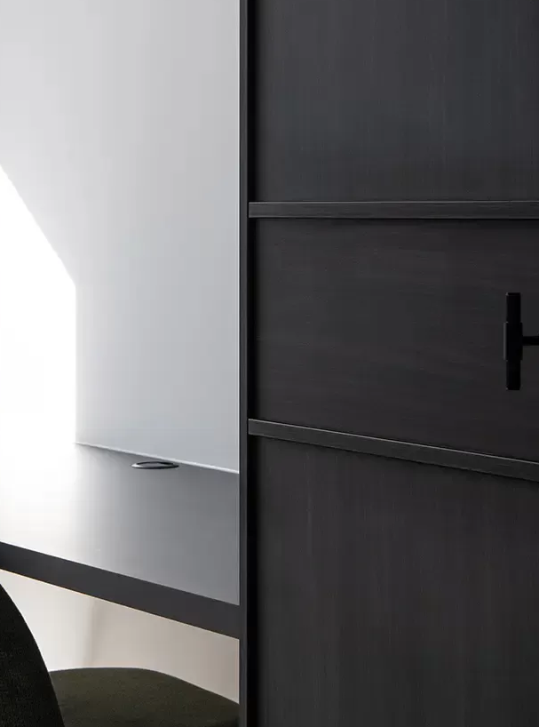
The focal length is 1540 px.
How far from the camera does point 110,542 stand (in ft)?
6.73

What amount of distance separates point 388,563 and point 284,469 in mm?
159

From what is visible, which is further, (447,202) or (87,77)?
(87,77)

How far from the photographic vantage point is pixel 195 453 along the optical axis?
8.82 feet

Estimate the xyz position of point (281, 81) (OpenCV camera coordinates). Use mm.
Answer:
(12, -277, 1504)

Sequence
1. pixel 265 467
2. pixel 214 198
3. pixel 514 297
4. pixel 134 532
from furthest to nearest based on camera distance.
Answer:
pixel 214 198, pixel 134 532, pixel 265 467, pixel 514 297

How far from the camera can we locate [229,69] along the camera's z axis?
254 centimetres

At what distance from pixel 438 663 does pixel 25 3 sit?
6.73 ft

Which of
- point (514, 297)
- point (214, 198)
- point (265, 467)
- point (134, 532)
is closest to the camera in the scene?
point (514, 297)

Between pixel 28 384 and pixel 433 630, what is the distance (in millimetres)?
1838

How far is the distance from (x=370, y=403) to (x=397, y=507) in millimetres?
98

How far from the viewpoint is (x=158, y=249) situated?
8.98 ft

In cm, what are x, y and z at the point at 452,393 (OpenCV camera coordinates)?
(16, 3, 136)

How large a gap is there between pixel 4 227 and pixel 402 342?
6.28 ft

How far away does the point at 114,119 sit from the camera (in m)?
2.83

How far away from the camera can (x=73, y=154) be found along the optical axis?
295cm

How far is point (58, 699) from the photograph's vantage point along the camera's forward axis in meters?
2.19

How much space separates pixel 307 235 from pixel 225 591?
0.46 m

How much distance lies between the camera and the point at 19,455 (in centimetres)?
285

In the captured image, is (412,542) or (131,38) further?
(131,38)

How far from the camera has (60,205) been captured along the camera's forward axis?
9.82 feet

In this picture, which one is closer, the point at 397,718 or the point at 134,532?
the point at 397,718

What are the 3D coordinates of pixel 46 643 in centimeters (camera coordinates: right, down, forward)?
(-44, 55, 310)
